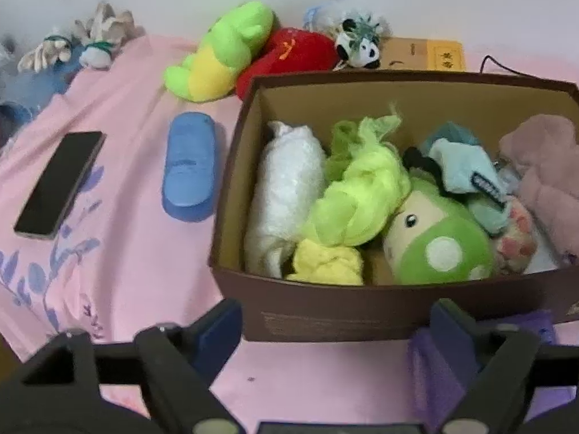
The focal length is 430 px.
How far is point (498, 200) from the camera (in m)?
0.256
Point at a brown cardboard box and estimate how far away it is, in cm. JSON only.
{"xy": [280, 309], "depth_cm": 25.9}
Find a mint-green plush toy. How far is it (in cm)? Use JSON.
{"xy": [432, 239], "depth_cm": 28.4}
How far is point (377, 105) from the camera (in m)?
0.393
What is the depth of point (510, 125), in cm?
40.8
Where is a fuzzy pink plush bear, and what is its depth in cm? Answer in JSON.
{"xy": [569, 177], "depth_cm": 29.8}
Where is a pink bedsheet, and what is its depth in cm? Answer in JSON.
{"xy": [124, 268], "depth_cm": 37.2}
